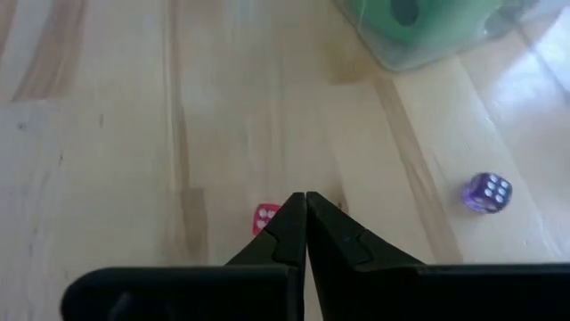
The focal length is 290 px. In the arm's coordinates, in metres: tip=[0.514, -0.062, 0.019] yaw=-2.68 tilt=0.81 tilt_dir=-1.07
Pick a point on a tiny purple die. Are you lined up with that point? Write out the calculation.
Tiny purple die: at (487, 192)
Spot straight below the gripper: (308, 222)
Gap right in the picture ≈ 0.078 m
Gap up in the picture ≈ 0.010 m
Picture right, in the arm's axes = (cos(yaw), sin(yaw)) = (cos(-2.68), sin(-2.68)) = (-0.895, -0.445)
Picture up, in the arm's axes = (-sin(yaw), cos(yaw)) = (0.445, -0.895)
Move = gap right × picture right + gap up × picture up = 0.078 × (-0.895, -0.445) + 0.010 × (0.445, -0.895) = (-0.065, -0.044) m
Target = tip + move = (0.514, -0.062) + (-0.065, -0.044) = (0.449, -0.106) m
Length of the move = √((-0.065)² + (-0.044)²) = 0.078 m
Lined up (within 0.02 m)? 0.078 ≥ 0.02, so no
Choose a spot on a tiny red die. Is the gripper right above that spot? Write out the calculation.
Tiny red die: at (265, 209)
Spot straight below the gripper: (308, 222)
Gap right in the picture ≈ -0.019 m
Gap up in the picture ≈ 0.005 m
Picture right, in the arm's axes = (cos(yaw), sin(yaw)) = (cos(-2.68), sin(-2.68)) = (-0.895, -0.445)
Picture up, in the arm's axes = (-sin(yaw), cos(yaw)) = (0.445, -0.895)
Move = gap right × picture right + gap up × picture up = -0.019 × (-0.895, -0.445) + 0.005 × (0.445, -0.895) = (0.019, 0.004) m
Target = tip + move = (0.514, -0.062) + (0.019, 0.004) = (0.533, -0.058) m
Length of the move = √(0.019² + 0.004²) = 0.019 m
Lined up (within 0.02 m)? 0.019 < 0.02, so yes
